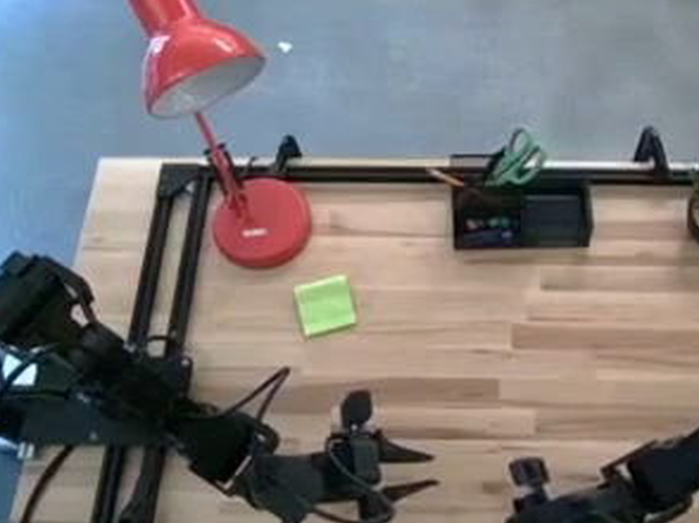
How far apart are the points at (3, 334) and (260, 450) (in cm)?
26.3
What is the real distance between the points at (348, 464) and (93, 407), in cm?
32.1
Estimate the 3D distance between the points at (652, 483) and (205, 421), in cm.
46.6
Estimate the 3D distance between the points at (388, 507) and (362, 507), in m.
0.031
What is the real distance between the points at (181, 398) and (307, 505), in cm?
16.2
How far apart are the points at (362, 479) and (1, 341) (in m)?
0.354
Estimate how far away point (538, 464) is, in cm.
93.3
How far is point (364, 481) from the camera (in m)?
0.779
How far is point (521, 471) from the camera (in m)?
0.913
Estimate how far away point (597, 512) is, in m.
0.761
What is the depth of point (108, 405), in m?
0.872
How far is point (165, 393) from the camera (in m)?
0.726
